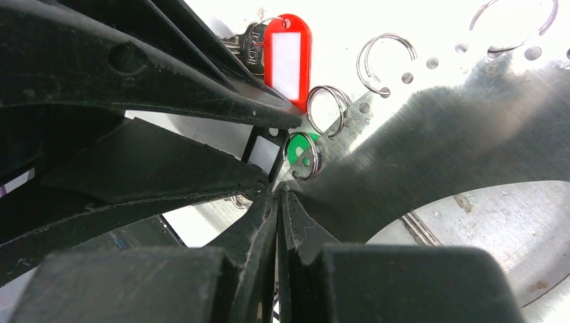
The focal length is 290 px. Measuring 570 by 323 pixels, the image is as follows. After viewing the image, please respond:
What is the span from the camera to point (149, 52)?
0.076 meters

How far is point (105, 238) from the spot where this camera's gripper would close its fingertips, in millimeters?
190

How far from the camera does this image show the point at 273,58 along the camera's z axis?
0.451 feet

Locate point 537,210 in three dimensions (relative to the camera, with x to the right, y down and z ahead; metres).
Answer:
(0.094, 0.018, 0.107)

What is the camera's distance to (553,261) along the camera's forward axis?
108mm

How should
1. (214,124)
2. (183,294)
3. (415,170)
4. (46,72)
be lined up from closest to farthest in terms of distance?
(183,294), (46,72), (415,170), (214,124)

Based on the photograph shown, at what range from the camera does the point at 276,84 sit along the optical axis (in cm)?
14.0

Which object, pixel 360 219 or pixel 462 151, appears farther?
pixel 360 219

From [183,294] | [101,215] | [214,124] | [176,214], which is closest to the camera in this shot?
[183,294]

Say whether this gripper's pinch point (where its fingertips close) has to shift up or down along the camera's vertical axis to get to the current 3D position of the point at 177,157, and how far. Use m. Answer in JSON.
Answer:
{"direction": "up", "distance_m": 0.020}

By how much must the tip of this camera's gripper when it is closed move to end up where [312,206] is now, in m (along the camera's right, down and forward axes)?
(0.018, 0.005, 0.001)

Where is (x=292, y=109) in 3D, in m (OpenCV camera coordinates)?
(0.004, -0.023, 0.129)

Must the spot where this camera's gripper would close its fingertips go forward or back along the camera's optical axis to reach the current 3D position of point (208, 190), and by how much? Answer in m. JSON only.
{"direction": "back", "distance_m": 0.025}

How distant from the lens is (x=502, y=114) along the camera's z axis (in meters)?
0.105

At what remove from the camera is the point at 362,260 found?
33 mm

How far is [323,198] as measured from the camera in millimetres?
147

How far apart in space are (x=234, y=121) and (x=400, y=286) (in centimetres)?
8.8

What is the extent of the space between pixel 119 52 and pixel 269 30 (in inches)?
3.19

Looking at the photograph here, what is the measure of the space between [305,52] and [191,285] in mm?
117

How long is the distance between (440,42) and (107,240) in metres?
0.279

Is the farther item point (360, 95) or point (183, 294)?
point (360, 95)

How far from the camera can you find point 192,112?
95mm

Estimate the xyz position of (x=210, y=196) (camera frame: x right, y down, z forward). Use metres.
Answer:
(-0.032, 0.015, 0.127)

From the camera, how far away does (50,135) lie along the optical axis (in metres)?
0.098

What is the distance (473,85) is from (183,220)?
182 millimetres

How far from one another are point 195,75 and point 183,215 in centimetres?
13.6

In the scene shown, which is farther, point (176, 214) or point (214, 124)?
point (176, 214)
